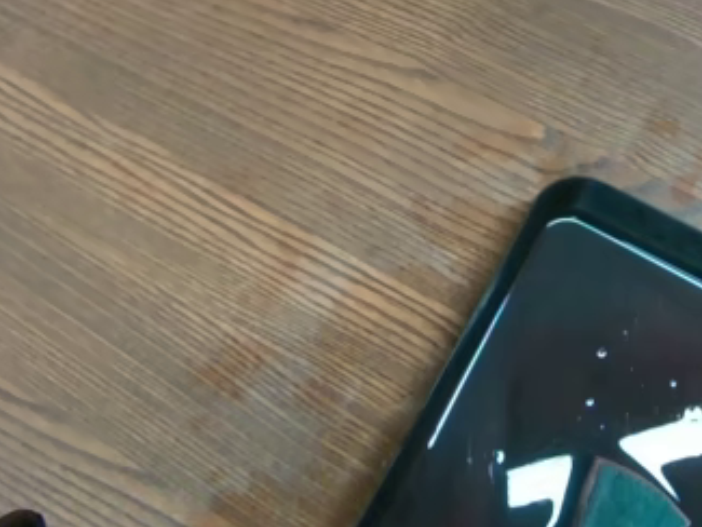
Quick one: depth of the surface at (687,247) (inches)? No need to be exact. From the viewpoint of this photo, the surface at (687,247) is 14 in away.
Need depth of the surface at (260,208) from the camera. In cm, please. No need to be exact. The distance from the camera to the surface at (260,208) is 42 cm.
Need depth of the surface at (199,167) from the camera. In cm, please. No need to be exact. The z-distance from the camera to the surface at (199,167) is 43 cm.
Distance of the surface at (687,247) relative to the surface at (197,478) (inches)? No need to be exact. The distance from the surface at (197,478) to the surface at (687,247) is 11 in.
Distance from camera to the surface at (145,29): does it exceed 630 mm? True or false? False
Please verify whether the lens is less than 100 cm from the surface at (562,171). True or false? True
